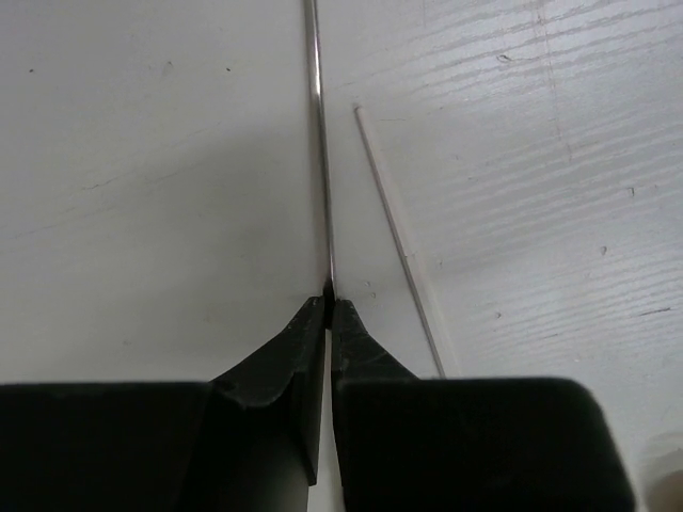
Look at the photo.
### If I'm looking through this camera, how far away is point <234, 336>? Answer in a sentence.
Point <234, 336> appears at a camera distance of 0.162 meters.

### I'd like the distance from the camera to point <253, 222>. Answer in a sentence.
In this image, the depth of point <253, 222> is roughly 0.146 meters.

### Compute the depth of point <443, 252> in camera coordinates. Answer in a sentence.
The estimated depth of point <443, 252> from the camera is 0.143 meters.

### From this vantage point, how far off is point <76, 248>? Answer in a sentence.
Relative to the camera, point <76, 248> sits at a depth of 0.157 meters.

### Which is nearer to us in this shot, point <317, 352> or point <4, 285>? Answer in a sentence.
Of point <317, 352> and point <4, 285>, the shallower in depth is point <317, 352>.

